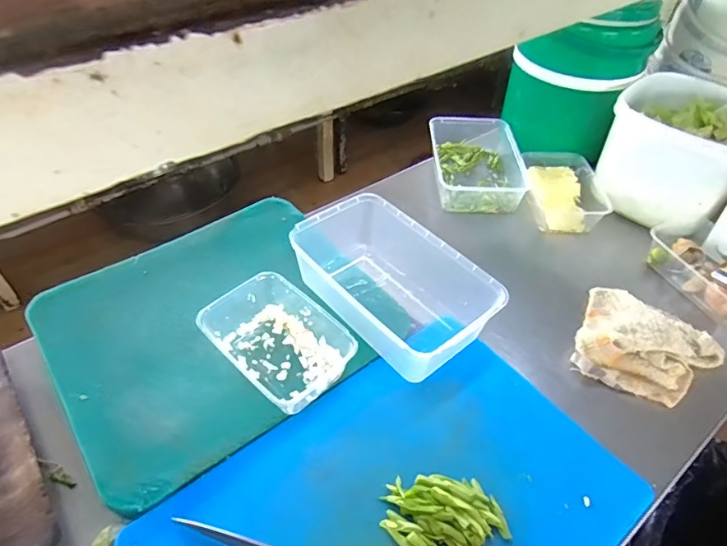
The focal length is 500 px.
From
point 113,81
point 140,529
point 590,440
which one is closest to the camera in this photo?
point 113,81

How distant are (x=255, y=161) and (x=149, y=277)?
1.646 m

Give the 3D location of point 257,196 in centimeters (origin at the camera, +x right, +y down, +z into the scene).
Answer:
(-48.3, -35.1, 226.7)

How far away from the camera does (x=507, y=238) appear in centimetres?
81.3

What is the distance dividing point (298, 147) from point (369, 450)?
1866 mm

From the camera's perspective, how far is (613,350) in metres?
0.607

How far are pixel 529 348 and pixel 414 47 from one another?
0.586 metres

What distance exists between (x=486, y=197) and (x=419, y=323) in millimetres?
309

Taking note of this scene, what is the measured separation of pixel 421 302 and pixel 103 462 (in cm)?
41.3

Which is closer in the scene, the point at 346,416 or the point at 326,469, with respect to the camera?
the point at 326,469

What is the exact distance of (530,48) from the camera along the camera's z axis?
0.868 meters

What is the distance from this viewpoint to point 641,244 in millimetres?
773

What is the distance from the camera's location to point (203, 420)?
0.543 m

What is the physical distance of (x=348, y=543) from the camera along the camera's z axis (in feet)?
1.490

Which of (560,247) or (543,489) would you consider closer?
(543,489)

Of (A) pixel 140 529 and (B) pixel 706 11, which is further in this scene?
(B) pixel 706 11

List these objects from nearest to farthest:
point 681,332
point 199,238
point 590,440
point 590,440, point 681,332, point 199,238

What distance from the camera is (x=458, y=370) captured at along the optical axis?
0.600 metres

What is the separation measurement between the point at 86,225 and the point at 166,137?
195.3 centimetres

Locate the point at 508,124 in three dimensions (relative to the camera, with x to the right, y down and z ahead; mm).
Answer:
(272, -278, 930)

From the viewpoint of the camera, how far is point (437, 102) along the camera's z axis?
185.9 centimetres

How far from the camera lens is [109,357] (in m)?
0.593

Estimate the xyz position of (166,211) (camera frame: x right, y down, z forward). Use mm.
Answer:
(-769, -239, 1938)
